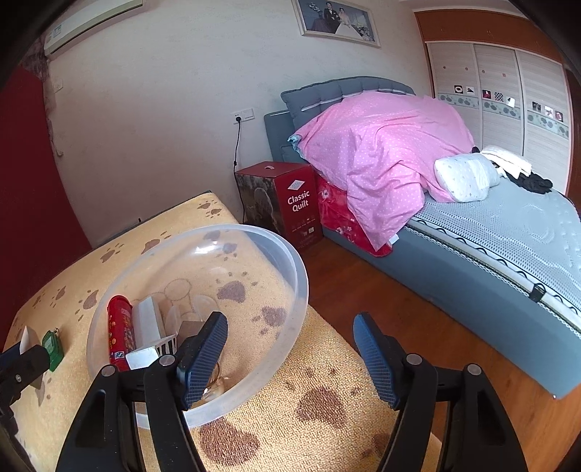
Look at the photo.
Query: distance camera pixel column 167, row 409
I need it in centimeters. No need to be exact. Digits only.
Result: 5
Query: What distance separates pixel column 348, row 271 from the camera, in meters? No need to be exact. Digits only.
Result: 1.21
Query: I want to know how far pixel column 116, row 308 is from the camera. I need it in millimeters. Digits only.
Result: 165
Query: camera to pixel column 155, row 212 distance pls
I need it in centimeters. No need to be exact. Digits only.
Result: 136
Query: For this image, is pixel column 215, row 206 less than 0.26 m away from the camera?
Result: Nope.
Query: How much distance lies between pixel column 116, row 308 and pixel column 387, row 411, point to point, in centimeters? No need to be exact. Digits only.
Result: 24
